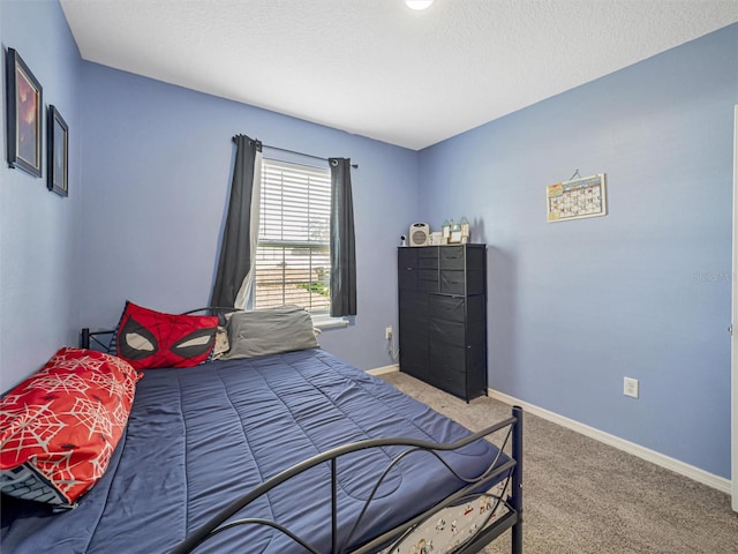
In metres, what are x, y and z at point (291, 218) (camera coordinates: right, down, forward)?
(-0.75, -0.56, 3.10)

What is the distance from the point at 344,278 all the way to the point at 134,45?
2.29 m

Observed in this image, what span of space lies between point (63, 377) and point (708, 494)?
125 inches

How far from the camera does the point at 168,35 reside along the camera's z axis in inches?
76.5

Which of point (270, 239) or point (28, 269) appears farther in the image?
point (270, 239)

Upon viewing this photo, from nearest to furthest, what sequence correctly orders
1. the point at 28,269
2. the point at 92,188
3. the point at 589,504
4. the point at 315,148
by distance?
the point at 28,269
the point at 589,504
the point at 92,188
the point at 315,148

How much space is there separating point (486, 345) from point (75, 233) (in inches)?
133

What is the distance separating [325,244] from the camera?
330 cm

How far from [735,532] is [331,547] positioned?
2.00m

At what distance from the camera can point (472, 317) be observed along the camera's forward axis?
9.82ft

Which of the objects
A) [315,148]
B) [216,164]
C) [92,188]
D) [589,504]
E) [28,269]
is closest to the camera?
[28,269]

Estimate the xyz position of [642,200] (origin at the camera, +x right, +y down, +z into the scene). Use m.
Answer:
(1.82, -0.51, 2.13)

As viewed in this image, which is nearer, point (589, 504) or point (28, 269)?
point (28, 269)

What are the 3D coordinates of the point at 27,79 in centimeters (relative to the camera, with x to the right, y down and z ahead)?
(-138, -80, 130)

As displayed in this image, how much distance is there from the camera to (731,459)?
5.54 feet

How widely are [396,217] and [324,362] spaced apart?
81.8 inches

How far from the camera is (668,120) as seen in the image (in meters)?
2.03

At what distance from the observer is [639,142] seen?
2148mm

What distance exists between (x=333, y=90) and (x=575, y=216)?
2122 mm

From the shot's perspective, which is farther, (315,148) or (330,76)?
(315,148)

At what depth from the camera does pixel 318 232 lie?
3262 mm

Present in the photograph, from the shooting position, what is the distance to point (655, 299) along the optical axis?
209 cm

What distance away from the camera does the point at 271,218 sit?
9.80 feet
